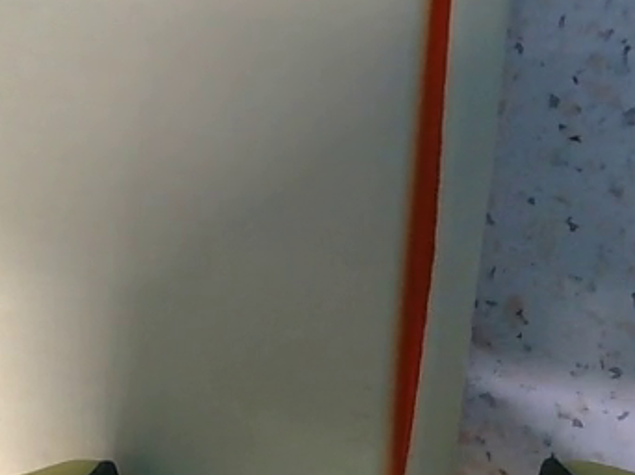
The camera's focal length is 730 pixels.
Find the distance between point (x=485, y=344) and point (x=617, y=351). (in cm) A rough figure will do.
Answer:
About 2 centimeters
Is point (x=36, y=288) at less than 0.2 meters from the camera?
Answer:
Yes
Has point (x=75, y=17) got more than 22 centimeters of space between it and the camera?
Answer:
No
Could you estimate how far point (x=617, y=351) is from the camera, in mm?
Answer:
About 113 millimeters
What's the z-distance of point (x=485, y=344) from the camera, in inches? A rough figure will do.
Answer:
About 5 inches
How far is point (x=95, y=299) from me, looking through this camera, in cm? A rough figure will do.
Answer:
About 10 centimeters
